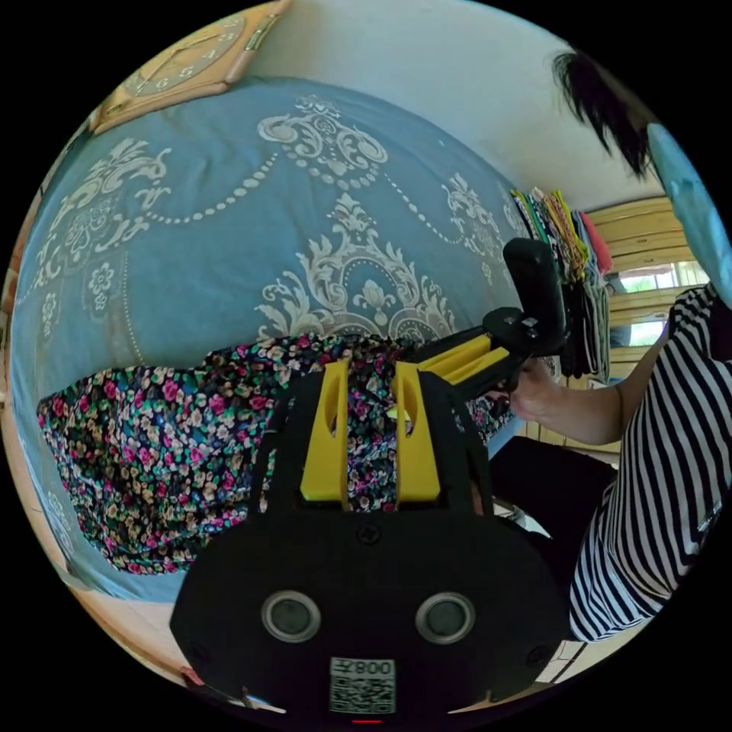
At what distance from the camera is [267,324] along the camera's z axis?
0.805 feet

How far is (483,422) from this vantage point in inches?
17.74

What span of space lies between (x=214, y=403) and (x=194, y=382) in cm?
3.2

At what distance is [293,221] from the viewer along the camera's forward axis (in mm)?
257

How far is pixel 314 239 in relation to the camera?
0.272 metres

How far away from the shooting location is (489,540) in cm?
4.3

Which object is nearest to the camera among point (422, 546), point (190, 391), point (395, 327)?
point (422, 546)

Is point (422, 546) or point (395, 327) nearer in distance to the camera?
point (422, 546)

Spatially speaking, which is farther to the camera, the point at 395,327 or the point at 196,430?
the point at 395,327

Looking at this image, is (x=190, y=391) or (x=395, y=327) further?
(x=395, y=327)

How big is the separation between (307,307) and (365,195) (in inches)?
10.12

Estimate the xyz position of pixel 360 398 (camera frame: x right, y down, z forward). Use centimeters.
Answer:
(-1.2, 3.0, 25.1)

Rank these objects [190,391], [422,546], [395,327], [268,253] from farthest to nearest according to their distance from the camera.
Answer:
1. [395,327]
2. [268,253]
3. [190,391]
4. [422,546]

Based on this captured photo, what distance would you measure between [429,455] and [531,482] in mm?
587

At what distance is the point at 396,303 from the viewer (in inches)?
13.45

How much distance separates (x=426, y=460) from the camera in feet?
0.236

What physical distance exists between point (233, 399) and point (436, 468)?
8.29 inches

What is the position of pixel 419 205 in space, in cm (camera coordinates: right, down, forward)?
(10.9, -37.0, 38.0)

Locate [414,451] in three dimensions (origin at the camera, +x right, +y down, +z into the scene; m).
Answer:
(0.016, 0.029, 0.075)

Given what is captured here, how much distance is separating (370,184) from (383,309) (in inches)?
10.55

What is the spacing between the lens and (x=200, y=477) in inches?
7.03

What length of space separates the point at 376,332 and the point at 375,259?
0.123 metres

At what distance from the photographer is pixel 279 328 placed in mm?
253
